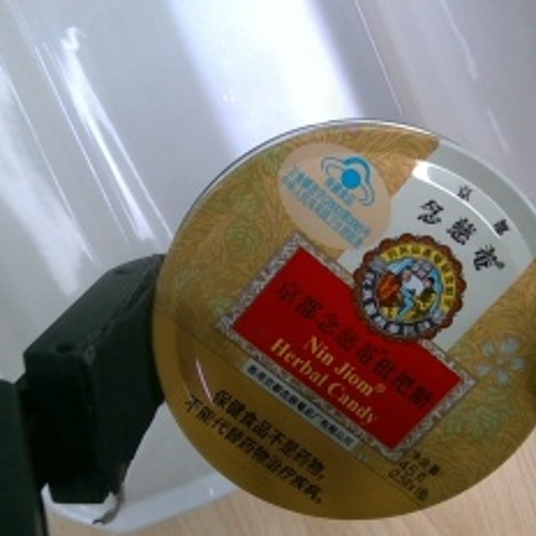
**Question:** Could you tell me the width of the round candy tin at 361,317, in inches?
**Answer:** 2.6 inches.

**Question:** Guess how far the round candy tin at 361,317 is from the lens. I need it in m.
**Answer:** 0.079 meters.

